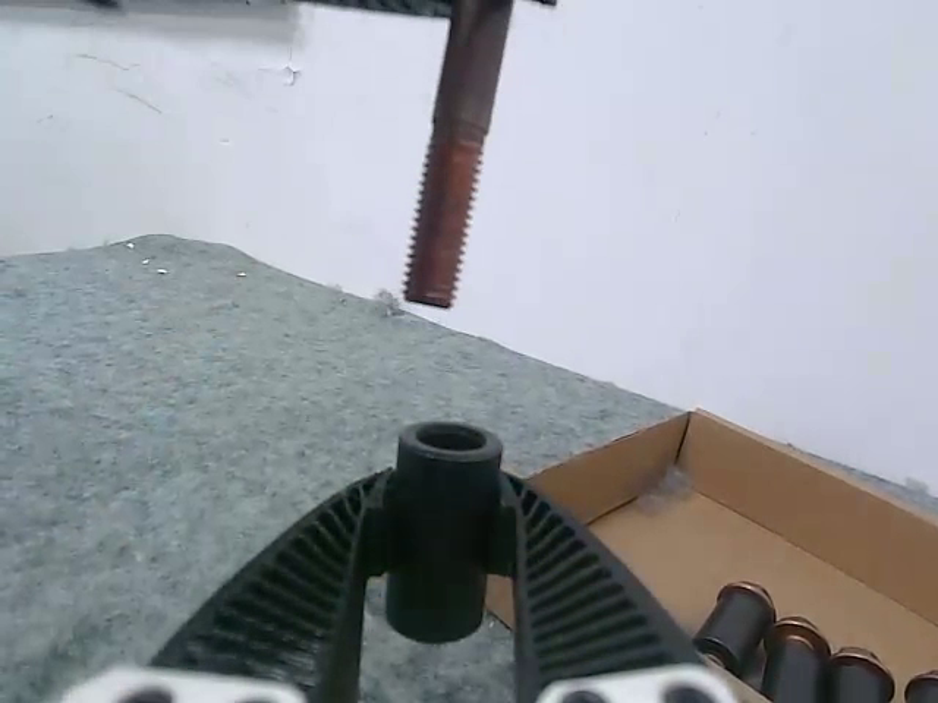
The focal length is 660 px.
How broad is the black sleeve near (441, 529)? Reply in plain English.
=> The black sleeve near (441, 529) measures 20 millimeters across.
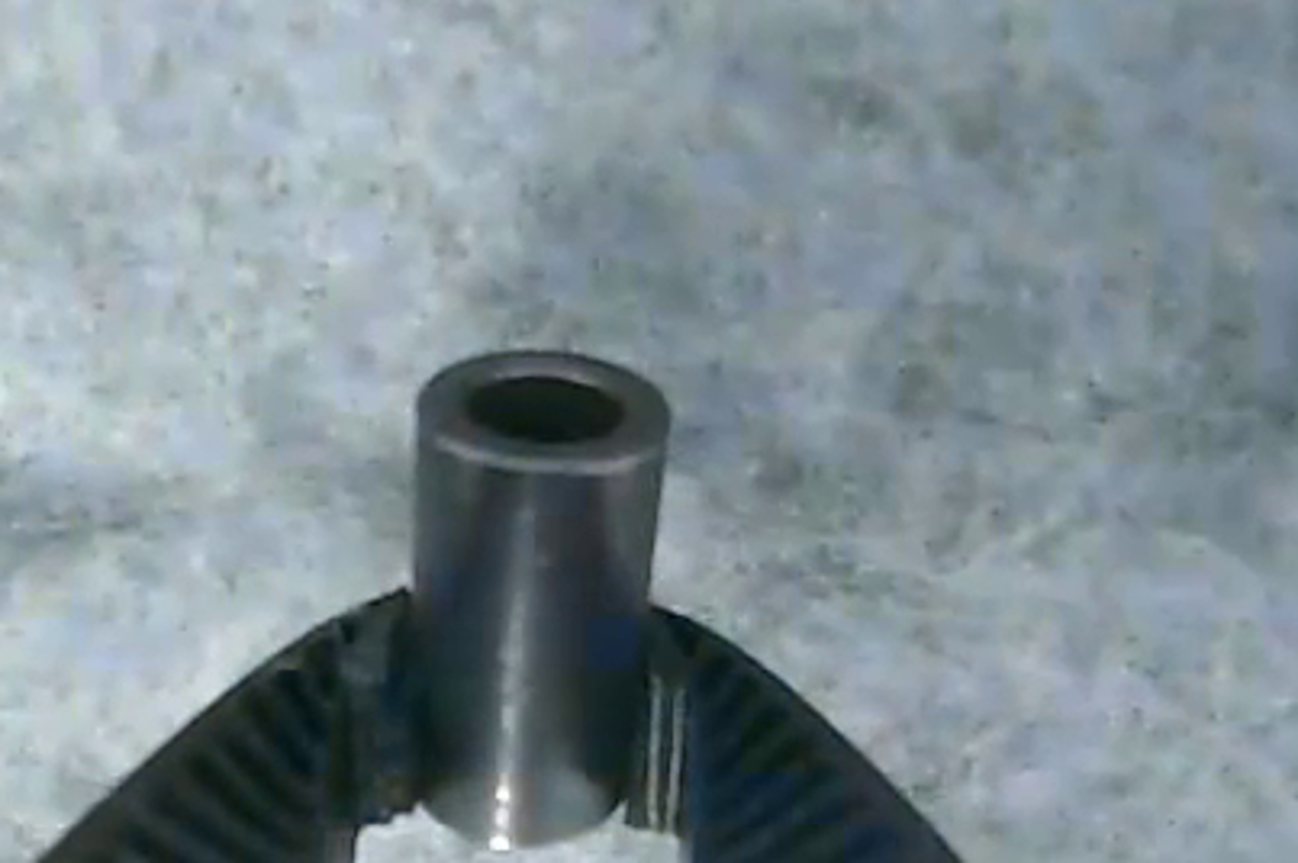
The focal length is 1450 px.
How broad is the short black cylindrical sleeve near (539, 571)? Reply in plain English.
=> The short black cylindrical sleeve near (539, 571) measures 19 millimeters across.
